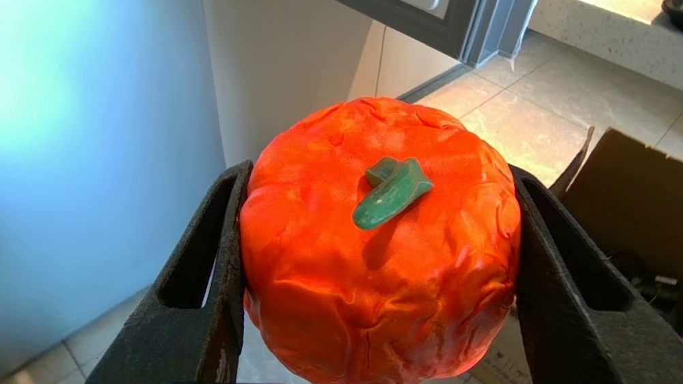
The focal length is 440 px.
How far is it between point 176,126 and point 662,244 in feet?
3.759

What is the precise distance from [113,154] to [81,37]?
221 mm

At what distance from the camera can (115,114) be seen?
762 mm

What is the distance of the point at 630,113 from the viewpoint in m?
1.800

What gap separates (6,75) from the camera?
2.006 feet

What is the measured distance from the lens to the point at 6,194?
698 mm

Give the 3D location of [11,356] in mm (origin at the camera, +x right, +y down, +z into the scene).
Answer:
(-674, 336, 891)

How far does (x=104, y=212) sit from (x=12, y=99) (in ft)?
0.930

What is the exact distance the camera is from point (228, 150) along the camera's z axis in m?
1.115

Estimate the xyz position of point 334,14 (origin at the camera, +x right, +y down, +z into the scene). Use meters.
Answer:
(-0.019, -0.450, 1.119)

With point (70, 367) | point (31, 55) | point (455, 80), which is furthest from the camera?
point (455, 80)

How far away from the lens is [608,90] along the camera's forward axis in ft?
6.262

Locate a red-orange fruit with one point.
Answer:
(380, 264)

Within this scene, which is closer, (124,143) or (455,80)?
(124,143)

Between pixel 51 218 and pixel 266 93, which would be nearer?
pixel 51 218

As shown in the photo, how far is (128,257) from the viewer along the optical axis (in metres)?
0.965

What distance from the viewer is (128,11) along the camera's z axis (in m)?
0.684

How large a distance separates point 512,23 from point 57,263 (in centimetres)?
87.7
